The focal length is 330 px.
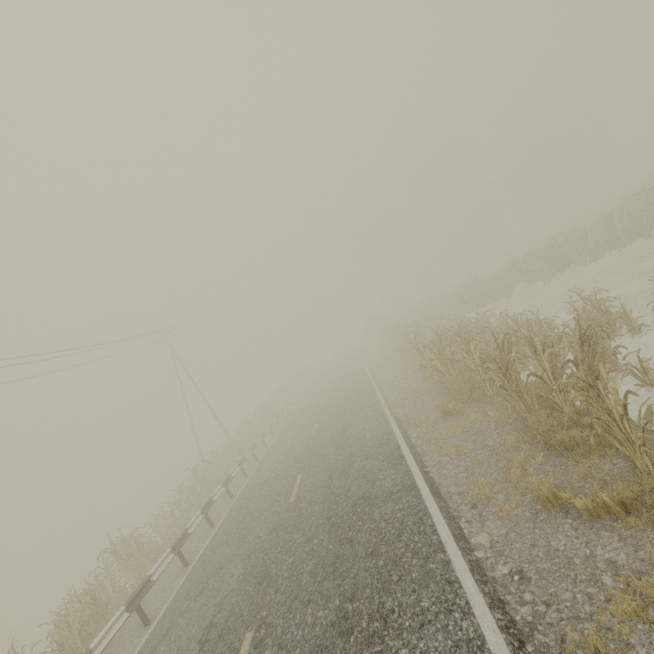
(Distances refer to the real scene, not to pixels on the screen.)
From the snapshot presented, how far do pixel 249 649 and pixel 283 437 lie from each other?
46.0 ft

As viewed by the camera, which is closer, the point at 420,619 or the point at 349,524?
the point at 420,619

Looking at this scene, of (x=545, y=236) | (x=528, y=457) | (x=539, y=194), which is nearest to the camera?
(x=528, y=457)

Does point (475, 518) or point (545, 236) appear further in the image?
point (545, 236)

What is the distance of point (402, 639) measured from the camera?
3.90m

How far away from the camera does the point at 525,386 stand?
6.36 m

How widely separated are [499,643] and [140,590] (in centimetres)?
889

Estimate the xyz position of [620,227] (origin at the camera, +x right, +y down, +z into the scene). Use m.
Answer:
(14.19, -4.81, 15.79)

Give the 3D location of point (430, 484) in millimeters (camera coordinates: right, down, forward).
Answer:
(2104, 3202, 6633)

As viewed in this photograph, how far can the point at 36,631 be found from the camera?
52.8 ft

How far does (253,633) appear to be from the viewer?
5.36 m

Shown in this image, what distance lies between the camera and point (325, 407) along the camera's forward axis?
19812mm

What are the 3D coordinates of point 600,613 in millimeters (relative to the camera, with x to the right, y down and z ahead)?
(2699, 2830, 3229)

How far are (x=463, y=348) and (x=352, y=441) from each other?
489 cm

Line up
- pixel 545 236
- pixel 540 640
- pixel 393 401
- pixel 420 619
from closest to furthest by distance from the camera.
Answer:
pixel 540 640
pixel 420 619
pixel 393 401
pixel 545 236

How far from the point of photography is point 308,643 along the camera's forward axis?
180 inches

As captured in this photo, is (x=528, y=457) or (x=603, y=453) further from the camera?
(x=528, y=457)

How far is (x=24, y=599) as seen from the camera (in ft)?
78.6
